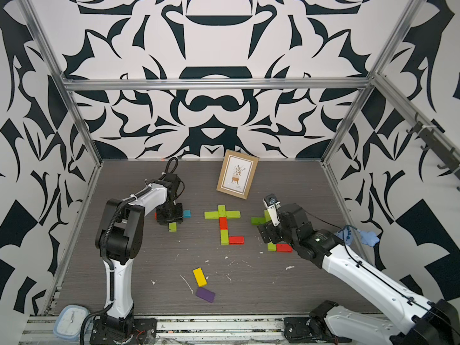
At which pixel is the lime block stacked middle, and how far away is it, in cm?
(221, 209), 102.7 cm
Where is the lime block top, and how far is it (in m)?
(211, 215), 1.011 m
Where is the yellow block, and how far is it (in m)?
(199, 275), 0.859 m
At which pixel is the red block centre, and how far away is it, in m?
(223, 222), 1.012 m
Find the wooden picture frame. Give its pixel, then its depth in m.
(238, 172), 1.055 m
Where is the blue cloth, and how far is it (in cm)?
(345, 234), 86.3 cm
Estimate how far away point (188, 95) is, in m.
1.001
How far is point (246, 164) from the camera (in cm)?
103.0
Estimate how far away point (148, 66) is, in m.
0.909
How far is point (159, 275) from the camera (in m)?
0.869
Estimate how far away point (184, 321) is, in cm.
78.9
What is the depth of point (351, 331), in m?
0.576
